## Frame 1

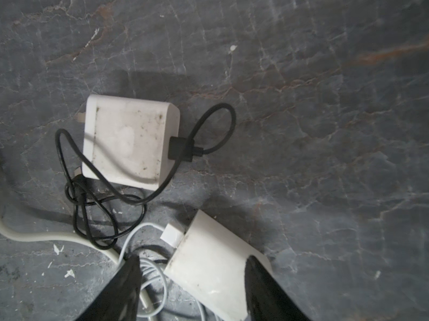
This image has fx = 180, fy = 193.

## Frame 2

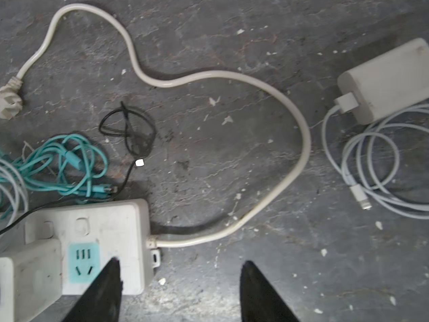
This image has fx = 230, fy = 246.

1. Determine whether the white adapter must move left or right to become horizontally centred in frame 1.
Right.
